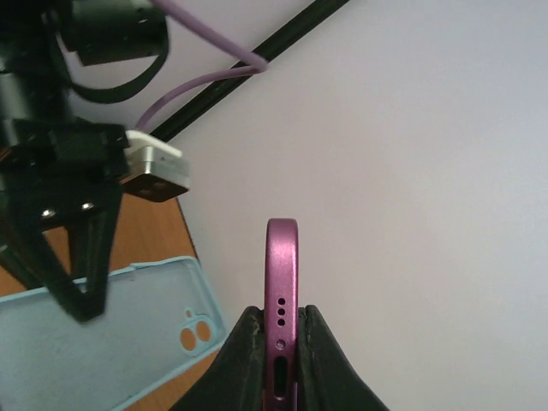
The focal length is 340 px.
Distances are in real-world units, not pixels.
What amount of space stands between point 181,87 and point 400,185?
0.480 m

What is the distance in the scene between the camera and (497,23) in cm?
52.2

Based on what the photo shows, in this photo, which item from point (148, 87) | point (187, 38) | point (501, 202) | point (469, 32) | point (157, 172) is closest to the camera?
point (157, 172)

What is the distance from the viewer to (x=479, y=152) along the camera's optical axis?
50.3 centimetres

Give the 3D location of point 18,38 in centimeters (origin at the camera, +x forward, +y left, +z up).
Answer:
(17.9, 13.8, 8.9)

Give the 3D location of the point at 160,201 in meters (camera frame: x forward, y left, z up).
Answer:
(0.270, 0.091, 0.002)

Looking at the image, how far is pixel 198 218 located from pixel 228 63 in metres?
0.331

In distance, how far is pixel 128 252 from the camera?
20.46 inches

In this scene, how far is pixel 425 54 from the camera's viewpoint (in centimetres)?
56.4

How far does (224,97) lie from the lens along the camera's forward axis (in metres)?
0.740

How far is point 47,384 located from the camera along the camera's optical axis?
15.2 centimetres

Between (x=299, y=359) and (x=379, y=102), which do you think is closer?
(x=299, y=359)

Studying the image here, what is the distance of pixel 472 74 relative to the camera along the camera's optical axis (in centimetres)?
52.6

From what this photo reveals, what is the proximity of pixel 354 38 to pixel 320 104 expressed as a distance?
14.0cm

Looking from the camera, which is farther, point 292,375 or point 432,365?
point 432,365

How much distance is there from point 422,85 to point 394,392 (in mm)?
491

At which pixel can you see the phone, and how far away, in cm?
(282, 282), 8.3 cm

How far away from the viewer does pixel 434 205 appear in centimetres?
51.9
